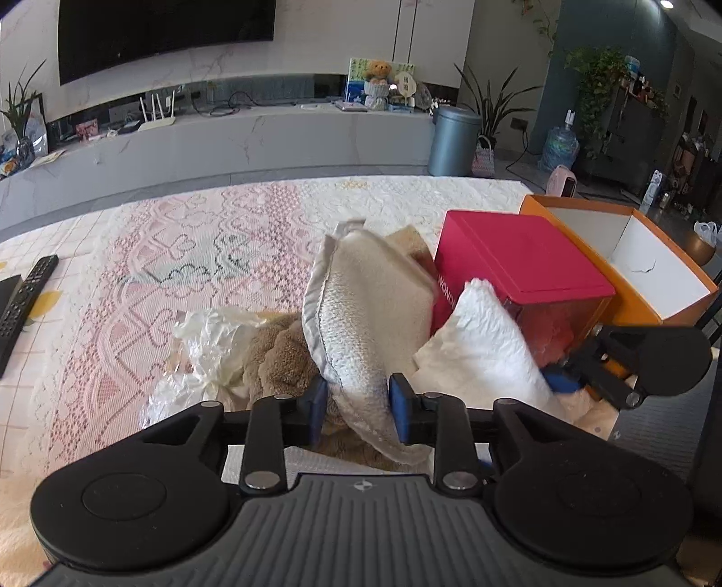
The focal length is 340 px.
Camera distance of the spot at pixel (515,157)? Use mm. No need to be exact. Reply in plain English. Answer: Estimated at 2188 mm.
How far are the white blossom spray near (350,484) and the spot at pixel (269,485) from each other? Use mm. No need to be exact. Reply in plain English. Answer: I don't see any white blossom spray in this image.
Find a red box. Give the pixel, then the depth in mm. Answer: (518,262), 224 mm
